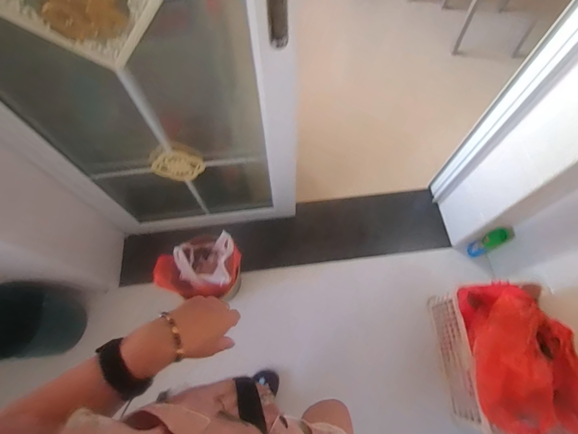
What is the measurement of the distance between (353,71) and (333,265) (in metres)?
1.611

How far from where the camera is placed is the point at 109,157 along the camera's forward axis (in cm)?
117.8

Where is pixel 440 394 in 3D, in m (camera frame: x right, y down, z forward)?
(0.592, 0.694, 1.281)

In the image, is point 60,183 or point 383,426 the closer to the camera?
point 60,183

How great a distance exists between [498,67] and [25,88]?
235.1 centimetres

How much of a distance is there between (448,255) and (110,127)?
140.2cm

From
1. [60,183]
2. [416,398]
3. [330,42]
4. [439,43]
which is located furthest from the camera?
[330,42]

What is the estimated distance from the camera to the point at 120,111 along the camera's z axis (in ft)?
3.506

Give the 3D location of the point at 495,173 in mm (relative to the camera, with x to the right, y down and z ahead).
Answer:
(698, -148, 1105)

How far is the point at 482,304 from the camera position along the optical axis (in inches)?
40.73

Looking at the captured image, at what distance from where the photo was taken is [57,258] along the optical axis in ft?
4.119

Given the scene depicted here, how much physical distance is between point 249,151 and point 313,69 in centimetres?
148.1

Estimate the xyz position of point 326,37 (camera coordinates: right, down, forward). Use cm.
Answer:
(26.9, -129.5, 235.8)

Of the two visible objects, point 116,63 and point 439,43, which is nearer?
point 116,63

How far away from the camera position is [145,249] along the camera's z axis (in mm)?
1440

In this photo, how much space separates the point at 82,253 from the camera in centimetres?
129.7

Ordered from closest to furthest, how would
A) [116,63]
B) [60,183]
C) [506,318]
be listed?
[116,63] < [506,318] < [60,183]

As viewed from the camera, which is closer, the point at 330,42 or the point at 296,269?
the point at 296,269

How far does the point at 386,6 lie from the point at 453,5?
1.299 feet

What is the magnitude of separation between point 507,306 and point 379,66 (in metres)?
1.911

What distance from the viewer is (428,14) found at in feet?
6.789

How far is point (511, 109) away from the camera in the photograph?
973mm

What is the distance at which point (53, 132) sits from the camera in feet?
3.362
